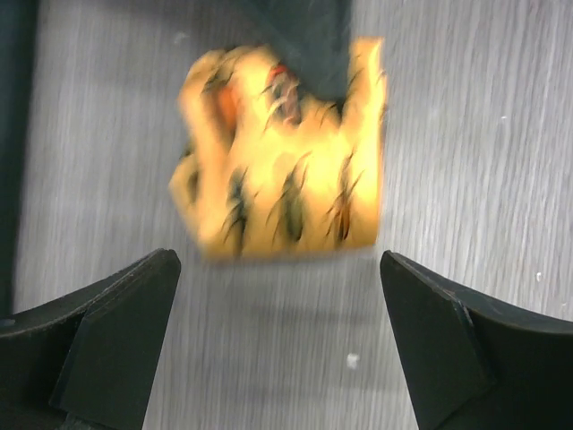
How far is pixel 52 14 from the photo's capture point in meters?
0.167

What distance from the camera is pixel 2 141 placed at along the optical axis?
15.6 centimetres

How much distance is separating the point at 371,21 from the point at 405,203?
0.287ft

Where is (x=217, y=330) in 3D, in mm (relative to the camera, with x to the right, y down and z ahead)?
(-34, 54, 168)

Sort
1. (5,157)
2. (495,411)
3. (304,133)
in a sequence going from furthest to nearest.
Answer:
(5,157)
(304,133)
(495,411)

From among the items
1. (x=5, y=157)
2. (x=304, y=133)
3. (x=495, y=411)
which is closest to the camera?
(x=495, y=411)

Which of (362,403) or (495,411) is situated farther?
(362,403)

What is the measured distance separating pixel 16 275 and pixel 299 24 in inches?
6.61

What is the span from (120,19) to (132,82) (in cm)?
3.1

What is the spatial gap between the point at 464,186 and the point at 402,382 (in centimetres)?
9.8

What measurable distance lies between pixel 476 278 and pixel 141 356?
5.81 inches

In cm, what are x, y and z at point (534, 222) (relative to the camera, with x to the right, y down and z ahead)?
(11.7, 0.3, 16.5)

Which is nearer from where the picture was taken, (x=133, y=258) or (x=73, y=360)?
(x=73, y=360)

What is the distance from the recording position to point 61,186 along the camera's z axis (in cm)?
16.8

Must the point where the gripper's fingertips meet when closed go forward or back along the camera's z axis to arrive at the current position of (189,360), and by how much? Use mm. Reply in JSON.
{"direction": "forward", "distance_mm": 19}

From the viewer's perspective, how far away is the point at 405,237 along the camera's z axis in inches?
6.52

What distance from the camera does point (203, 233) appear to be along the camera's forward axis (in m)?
0.117

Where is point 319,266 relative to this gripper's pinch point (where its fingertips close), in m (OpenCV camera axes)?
(0.018, 0.005, 0.017)

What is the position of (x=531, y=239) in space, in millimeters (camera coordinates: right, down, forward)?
(116, 11, 165)

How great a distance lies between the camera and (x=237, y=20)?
166mm

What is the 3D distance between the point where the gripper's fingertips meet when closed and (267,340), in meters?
0.045

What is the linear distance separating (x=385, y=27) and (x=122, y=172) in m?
0.143

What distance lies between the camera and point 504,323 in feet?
0.233

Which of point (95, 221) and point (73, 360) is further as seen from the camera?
point (95, 221)

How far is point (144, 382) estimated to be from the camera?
0.375 feet

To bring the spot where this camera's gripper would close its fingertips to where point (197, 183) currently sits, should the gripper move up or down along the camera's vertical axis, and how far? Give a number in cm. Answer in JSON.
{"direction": "up", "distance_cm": 3.0}

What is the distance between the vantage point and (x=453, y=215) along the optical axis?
0.165 meters
